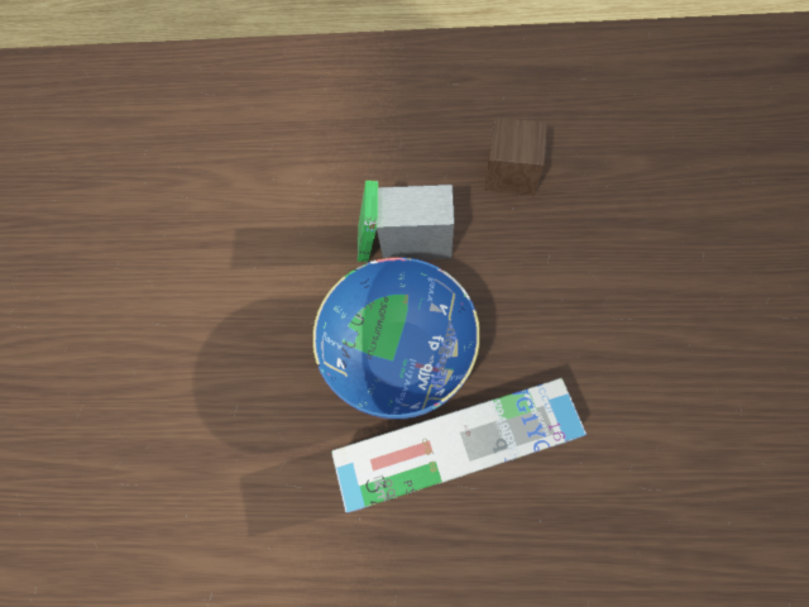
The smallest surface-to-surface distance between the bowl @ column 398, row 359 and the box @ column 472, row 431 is 0.6 centimetres.
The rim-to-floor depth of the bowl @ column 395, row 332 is 6.8 centimetres.
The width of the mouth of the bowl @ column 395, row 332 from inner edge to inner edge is 14.0 centimetres.
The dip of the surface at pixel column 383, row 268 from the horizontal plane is 84 degrees.
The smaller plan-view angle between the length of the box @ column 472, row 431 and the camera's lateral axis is 17 degrees.
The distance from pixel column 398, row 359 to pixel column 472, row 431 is 11.0 centimetres.
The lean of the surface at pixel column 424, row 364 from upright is 88 degrees.
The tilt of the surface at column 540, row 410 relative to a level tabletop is 0 degrees.
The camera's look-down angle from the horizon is 68 degrees.
